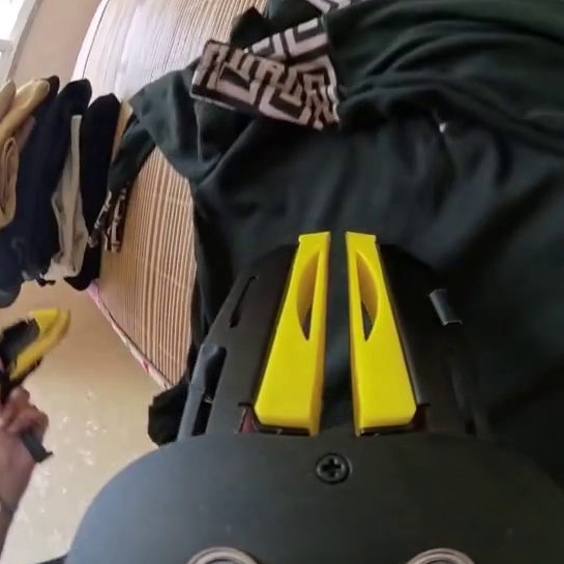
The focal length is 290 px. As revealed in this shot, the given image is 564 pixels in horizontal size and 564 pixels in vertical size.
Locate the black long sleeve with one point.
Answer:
(499, 173)

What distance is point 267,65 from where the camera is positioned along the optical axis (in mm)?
168

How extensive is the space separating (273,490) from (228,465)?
1.0cm

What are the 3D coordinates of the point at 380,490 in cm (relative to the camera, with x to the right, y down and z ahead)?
(1.6, 3.9, 4.4)

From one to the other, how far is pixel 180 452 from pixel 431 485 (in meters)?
0.049

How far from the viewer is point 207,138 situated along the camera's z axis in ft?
0.754

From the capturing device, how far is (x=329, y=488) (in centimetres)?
4.6

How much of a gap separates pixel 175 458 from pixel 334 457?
0.032 meters

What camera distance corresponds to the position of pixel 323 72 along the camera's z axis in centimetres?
16.7

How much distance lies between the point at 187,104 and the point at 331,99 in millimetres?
176

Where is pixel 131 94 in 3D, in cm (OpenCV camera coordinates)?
(-26.1, -29.2, 38.3)

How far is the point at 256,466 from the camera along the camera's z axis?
0.166 feet

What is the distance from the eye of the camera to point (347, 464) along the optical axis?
4.9cm

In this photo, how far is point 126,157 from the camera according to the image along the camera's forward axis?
14.51 inches

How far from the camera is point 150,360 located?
39.5cm
